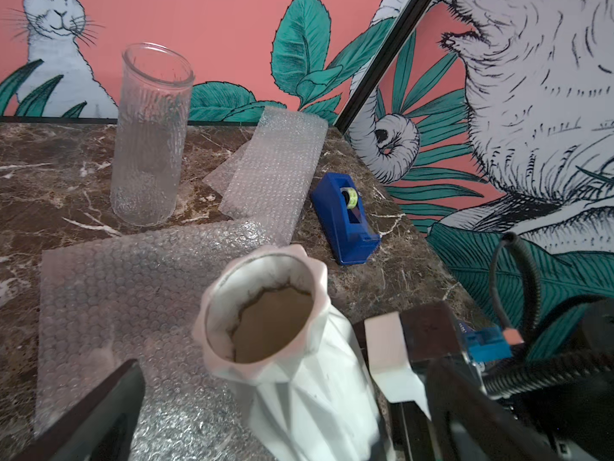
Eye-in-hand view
Left or right: which way must the jaws travel to line up with the blue tape dispenser at (337,202)? Tell me briefly. Answer: My answer: right.
Say whether the arm needs to shift left or right to align with the bubble wrap sheet at (265,195). Tell me briefly. Answer: Left!
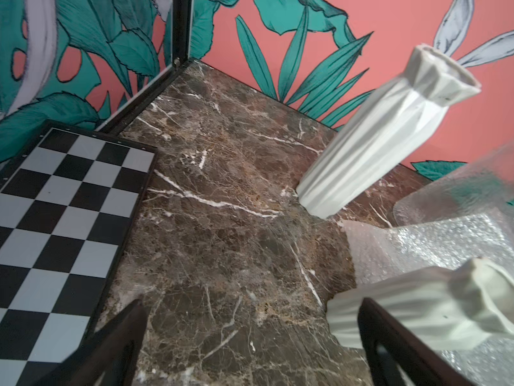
Left or right: which way must the jaws travel to line up with the tall white ribbed vase at (398,118)? Tell me briefly. Answer: My answer: right.
Say whether the arm needs to shift left or right to align with the short white ribbed vase at (462,306). Tell me briefly. Answer: Right!
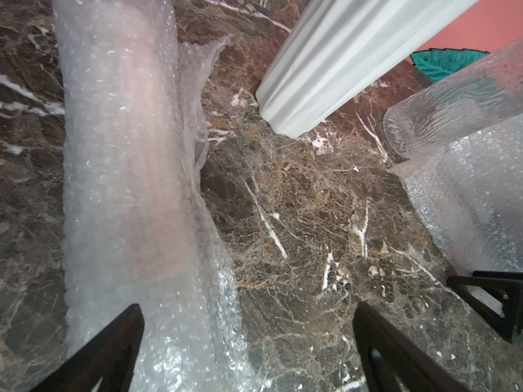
Left or right: which way must the jaws travel to line up with the tall white ribbed vase at (349,38)? Tell me briefly. Answer: My answer: right.
Say whether the arm needs to shift left or right to align with the bubble wrap sheet at (144,252). Tell me briefly. Answer: Left!
